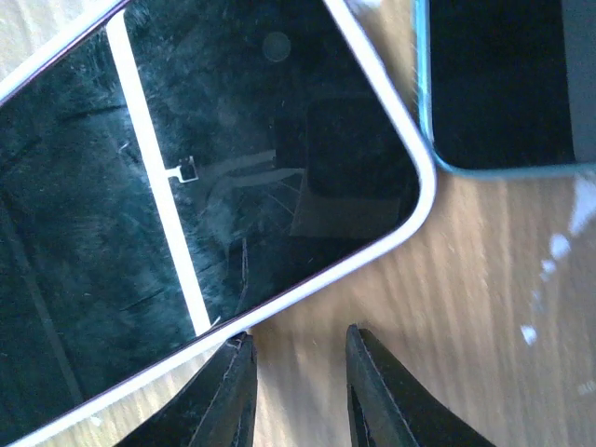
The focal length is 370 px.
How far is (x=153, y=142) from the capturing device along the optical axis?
0.295 feet

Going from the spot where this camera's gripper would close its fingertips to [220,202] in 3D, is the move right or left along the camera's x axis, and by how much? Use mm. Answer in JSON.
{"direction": "left", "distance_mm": 20}

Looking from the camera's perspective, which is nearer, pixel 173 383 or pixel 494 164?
pixel 494 164

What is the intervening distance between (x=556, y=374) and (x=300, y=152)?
0.09 m

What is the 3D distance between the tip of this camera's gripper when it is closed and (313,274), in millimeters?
22

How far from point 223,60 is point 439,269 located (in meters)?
0.07

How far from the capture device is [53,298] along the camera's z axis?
10.2cm

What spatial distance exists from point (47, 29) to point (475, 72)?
0.10 metres

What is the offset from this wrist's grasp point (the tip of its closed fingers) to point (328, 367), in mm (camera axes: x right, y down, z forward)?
(7, 6, 3)

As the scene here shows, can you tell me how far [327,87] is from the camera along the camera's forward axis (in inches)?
3.22

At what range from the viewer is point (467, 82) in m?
0.07

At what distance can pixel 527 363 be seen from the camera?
93mm

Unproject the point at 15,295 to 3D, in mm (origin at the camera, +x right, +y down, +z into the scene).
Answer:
(-82, 20, 104)

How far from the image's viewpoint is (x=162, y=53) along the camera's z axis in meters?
0.09

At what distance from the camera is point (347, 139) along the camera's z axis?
0.08m

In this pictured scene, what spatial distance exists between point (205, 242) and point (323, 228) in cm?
3.0

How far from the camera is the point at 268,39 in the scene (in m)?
0.08

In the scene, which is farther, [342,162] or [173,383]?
[173,383]

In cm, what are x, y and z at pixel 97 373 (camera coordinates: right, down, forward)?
(-5.9, 4.3, 10.4)

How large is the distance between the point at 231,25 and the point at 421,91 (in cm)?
4.5

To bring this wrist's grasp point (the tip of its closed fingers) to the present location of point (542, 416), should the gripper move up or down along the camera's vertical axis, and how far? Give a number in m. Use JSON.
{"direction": "down", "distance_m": 0.018}

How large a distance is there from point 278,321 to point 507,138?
0.227ft

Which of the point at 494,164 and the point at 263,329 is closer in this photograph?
the point at 494,164

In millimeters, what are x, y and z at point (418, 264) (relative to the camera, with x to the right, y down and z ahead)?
(30, 10, 91)

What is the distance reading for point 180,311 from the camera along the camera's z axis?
0.317 ft
